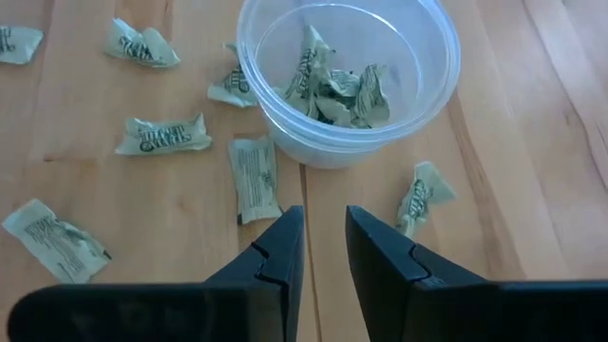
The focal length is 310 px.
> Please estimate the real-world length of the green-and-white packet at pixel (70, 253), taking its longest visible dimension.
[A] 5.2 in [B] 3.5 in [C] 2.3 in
C
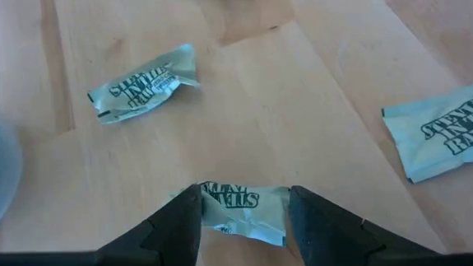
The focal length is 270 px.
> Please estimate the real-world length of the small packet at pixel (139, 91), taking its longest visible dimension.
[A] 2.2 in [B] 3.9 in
A
